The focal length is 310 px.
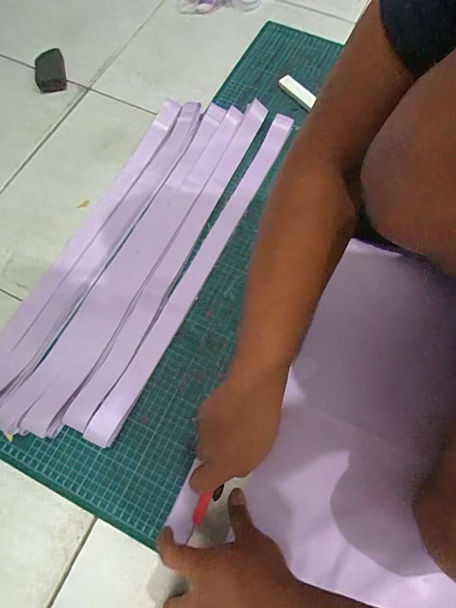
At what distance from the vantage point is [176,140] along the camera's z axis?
528mm

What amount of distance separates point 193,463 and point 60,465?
165 mm

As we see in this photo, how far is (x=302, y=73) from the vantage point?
588 millimetres

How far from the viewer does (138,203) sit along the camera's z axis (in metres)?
0.494

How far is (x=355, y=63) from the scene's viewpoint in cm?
22.0

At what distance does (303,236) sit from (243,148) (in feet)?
1.080

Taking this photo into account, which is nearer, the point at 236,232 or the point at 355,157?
the point at 355,157

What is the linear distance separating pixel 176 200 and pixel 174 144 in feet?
0.385

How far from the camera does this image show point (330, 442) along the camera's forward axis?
377 millimetres

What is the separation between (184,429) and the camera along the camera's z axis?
1.279 ft

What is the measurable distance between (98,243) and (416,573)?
57.0 cm

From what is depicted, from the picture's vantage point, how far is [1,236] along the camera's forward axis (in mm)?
467

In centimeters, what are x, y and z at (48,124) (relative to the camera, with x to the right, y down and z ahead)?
(-32.7, -32.7, 55.8)

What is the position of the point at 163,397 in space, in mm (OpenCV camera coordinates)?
(-84, 122, 400)

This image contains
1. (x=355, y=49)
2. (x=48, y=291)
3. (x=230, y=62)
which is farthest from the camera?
(x=230, y=62)

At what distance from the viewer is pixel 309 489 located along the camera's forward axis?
0.356 metres

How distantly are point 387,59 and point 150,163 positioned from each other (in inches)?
15.40

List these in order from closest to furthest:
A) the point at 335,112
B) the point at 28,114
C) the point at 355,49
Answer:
the point at 355,49
the point at 335,112
the point at 28,114

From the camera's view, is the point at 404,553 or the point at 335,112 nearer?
the point at 335,112

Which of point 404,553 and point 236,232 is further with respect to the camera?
point 236,232

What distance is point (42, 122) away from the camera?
0.560 m

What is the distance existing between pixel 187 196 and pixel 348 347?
1.092 feet

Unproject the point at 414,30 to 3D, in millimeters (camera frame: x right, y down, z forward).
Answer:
(125, -183, 204)
